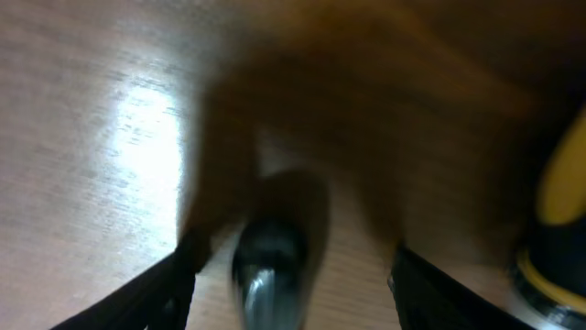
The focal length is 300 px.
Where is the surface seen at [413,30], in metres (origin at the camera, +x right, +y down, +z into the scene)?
(0.027, -0.029, 0.064)

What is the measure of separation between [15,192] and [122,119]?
0.043m

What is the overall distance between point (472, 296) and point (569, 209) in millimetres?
28

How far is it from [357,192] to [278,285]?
0.033 m

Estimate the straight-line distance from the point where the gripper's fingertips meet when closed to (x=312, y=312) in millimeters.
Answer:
27

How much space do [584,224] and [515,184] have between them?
0.072ft

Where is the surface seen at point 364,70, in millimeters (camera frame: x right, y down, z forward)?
(17, -21, 68)

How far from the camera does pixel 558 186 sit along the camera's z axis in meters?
0.065

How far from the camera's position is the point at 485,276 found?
0.101 m

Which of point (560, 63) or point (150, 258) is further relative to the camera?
point (150, 258)

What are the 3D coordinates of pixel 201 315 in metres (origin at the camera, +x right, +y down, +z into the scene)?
(-0.033, 0.057, 0.111)

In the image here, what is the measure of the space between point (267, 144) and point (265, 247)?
2.8cm

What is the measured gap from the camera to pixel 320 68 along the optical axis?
6.8 centimetres

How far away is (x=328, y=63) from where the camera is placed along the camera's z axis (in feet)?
0.221

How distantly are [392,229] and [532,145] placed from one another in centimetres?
4.3

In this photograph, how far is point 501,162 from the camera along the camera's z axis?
79mm

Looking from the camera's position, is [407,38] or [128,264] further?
[128,264]

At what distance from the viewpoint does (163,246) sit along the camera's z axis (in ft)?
0.309

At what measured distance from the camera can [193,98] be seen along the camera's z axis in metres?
0.072

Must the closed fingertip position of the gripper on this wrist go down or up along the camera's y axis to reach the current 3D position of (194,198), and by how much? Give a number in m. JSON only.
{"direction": "up", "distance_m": 0.025}

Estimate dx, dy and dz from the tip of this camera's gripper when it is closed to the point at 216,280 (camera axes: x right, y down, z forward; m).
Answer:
(-0.025, 0.005, 0.007)

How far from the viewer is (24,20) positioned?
63 mm

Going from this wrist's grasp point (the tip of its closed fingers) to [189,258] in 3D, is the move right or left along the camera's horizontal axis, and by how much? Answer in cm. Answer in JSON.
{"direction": "left", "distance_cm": 3.1}

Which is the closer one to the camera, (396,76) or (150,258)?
(396,76)

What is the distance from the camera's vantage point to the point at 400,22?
63mm
